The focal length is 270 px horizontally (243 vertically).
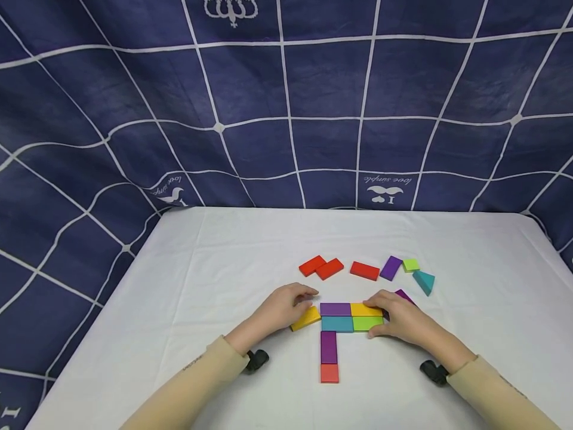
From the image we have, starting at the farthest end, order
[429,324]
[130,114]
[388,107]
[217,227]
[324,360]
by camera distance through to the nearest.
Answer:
[217,227] → [130,114] → [388,107] → [324,360] → [429,324]

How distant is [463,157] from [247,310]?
58.7 centimetres

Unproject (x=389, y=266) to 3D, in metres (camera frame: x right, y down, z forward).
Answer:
(0.232, 0.128, 0.600)

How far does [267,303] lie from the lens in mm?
478

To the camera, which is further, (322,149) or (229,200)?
(229,200)

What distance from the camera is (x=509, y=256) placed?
592mm

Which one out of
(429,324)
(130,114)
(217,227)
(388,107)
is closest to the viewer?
(429,324)

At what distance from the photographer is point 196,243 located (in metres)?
0.715

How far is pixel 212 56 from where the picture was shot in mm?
507

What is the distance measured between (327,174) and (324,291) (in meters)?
0.322

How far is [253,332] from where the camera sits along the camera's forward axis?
16.91 inches

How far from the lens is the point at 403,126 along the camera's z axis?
22.27 inches

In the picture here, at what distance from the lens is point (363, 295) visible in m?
0.556

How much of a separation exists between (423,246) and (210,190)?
587 millimetres

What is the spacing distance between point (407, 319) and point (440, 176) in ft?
1.300

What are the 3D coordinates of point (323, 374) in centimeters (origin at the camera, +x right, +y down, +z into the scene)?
(6.4, 30.3, 46.5)

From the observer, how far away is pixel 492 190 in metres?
0.632

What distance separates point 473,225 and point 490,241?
0.065 meters

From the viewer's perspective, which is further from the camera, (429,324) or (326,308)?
(326,308)

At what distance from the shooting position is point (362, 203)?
2.526ft

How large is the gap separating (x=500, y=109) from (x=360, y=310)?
19.43 inches

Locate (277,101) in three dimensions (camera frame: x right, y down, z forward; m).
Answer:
(-0.019, -0.259, 0.566)

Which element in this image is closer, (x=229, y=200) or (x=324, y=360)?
(x=324, y=360)
